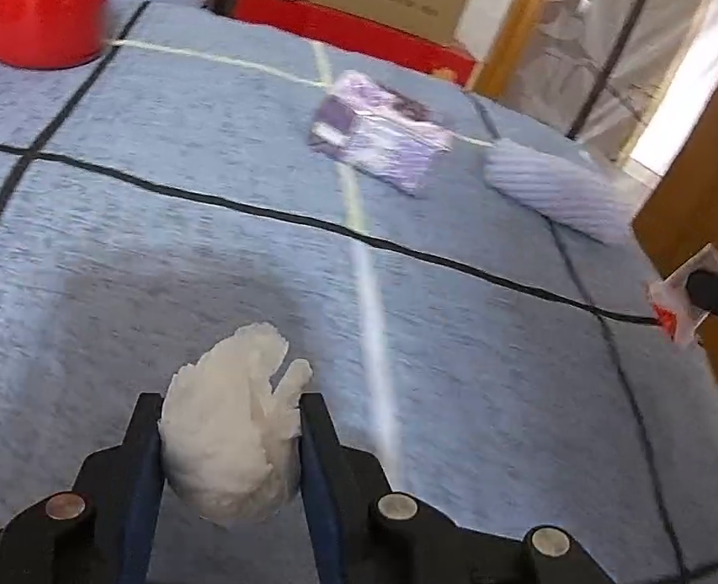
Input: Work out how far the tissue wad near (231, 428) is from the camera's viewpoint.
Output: 10.2 cm
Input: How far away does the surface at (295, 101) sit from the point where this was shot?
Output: 32.1 cm
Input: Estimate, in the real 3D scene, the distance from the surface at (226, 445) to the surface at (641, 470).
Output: 21.2 cm
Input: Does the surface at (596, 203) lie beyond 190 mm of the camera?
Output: Yep
